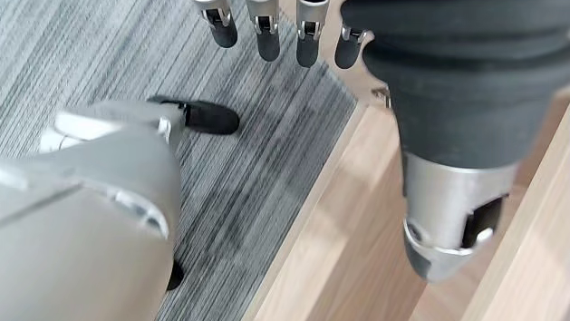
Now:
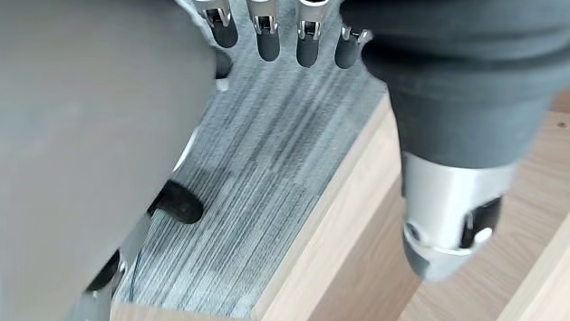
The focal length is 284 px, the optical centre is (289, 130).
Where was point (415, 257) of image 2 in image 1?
on the gripper
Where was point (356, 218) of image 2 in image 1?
[297, 305]
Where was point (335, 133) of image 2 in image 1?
[275, 208]
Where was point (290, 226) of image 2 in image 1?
[231, 312]
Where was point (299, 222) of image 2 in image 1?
[241, 307]
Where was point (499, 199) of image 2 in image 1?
on the gripper
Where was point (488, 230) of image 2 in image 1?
on the gripper
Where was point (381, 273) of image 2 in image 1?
out of view
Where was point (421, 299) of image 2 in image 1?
out of view
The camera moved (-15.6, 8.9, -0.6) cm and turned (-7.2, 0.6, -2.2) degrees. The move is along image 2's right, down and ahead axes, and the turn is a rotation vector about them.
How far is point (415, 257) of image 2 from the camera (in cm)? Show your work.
Same point in image 1: it moves with the camera, so can't triangulate
Depth ≈ 8.4 cm
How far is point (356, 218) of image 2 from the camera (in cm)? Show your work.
Same point in image 1: (297, 305)
Lens distortion: small
With the camera's turn undone = (297, 305) rotated by (7.2, -0.6, 2.2) degrees = (288, 259)
Disparity in x = 288 - 356 = -68 px
Pixels from centre = 288 - 289 = -1 px
Depth = (focal length * move right - pixels from centre * move ahead) / disparity = (284 * (-15.6) - (-1) * (-0.6)) / (-68) = (-4430.4 - 0.6) / (-68) = -4431 / (-68) = 65.2 cm
